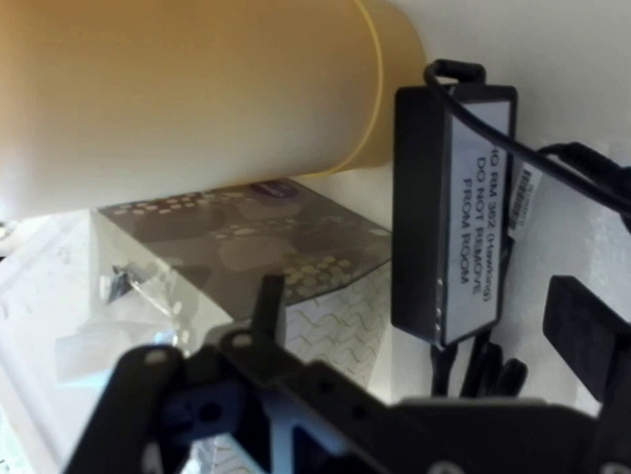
Tell me: the point at (61, 393) or the tissue box at pixel (240, 243), which is nearer the camera?

tissue box at pixel (240, 243)

Tell me: the point at (603, 253) or the point at (228, 350), which is nearer the camera?

point at (228, 350)

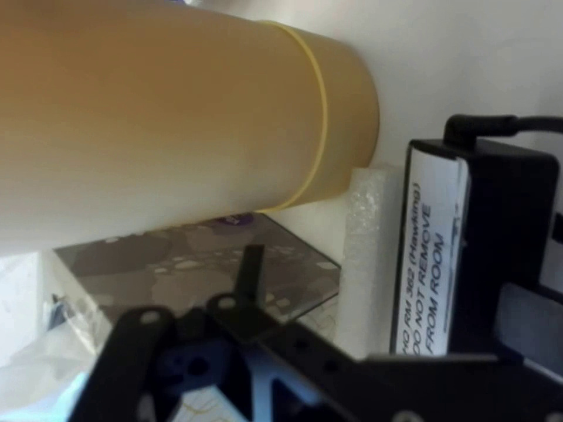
Tell me: the charger at pixel (497, 235) or the point at (147, 355), which is nearer the camera?

point at (147, 355)

Tell me: the point at (210, 281) or the point at (485, 391), which is nearer the camera?

point at (485, 391)

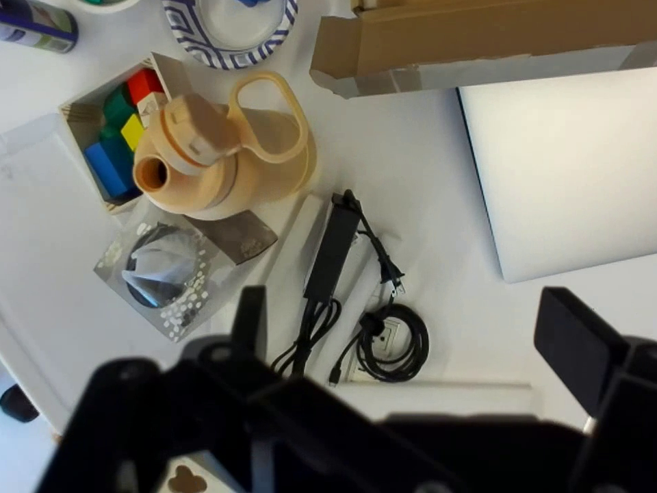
Tell me: the laptop at pixel (604, 178) or the point at (550, 49), which is nearer the camera?

point at (550, 49)

